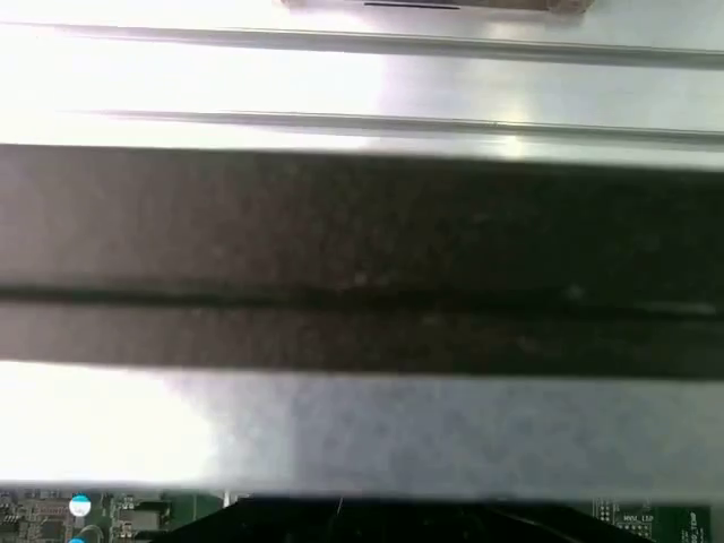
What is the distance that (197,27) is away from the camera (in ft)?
0.669

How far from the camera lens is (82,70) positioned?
20.2 cm

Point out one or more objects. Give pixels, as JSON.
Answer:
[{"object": "case walls", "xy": [363, 261]}]

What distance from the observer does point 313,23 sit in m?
0.205

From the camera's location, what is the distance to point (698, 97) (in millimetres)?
211

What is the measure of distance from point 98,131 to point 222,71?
0.204 ft

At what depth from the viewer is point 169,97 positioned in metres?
0.203

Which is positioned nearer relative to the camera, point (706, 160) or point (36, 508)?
point (36, 508)

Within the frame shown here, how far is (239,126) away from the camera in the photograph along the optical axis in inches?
8.02

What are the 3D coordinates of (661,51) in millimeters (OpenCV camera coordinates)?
(143, -107, 211)

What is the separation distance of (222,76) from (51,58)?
3.06 inches

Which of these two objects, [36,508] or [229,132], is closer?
[36,508]

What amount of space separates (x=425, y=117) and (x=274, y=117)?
2.73 inches

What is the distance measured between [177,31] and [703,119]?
25.0cm

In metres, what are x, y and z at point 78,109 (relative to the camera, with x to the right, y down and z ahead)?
(-0.128, -0.076, 0.201)

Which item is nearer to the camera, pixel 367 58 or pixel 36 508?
pixel 36 508

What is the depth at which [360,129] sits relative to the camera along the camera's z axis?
206 millimetres

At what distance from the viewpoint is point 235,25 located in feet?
0.670
